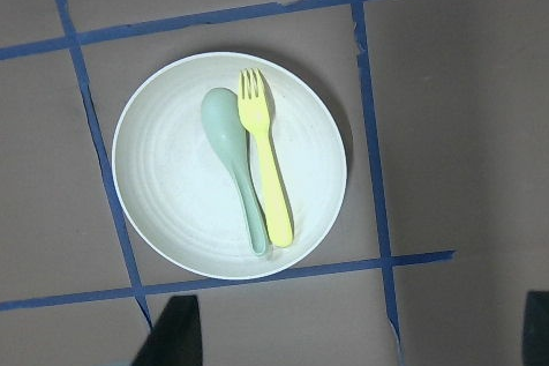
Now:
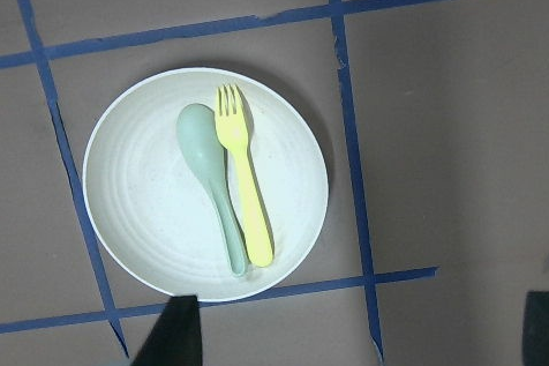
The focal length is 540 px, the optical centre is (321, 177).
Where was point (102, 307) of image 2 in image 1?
[129, 284]
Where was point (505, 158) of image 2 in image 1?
[522, 143]
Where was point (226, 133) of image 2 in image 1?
[248, 116]
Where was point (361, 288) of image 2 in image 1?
[379, 269]
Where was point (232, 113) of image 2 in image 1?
[254, 97]
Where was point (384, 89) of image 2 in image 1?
[403, 74]
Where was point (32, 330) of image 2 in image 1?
[63, 305]
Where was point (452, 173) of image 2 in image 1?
[469, 158]
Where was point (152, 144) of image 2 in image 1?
[178, 127]
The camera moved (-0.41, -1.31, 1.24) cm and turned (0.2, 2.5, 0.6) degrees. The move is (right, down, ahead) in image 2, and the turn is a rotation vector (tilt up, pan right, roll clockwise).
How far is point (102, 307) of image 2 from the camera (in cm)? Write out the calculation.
Match in image 1: (129, 284)
Lens distortion: small
Corrected for the turn = (129, 284) rotated by (-0.2, -2.5, -0.6) degrees = (103, 290)
Disparity in y = 290 − 307 = -17 px
Pixels from centre = 290 − 177 = 113 px
Depth = (focal length × move down − pixels from centre × move ahead) ÷ disparity = (540 × (-1.31) − 113 × 1.24) ÷ (-17) = (-707.4 − 140.12) ÷ (-17) = -847.52 ÷ (-17) = 49.9 cm
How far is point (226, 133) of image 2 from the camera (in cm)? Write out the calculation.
Match in image 1: (248, 116)
Lens distortion: small
Corrected for the turn = (248, 116) rotated by (-0.2, -2.5, -0.6) degrees = (223, 118)
Disparity in y = 118 − 133 = -15 px
Pixels from centre = 118 − 177 = -59 px
Depth = (focal length × move down − pixels from centre × move ahead) ÷ disparity = (540 × (-1.31) − (-59) × 1.24) ÷ (-15) = (-707.4 − (-73.16)) ÷ (-15) = -634.24 ÷ (-15) = 42.3 cm
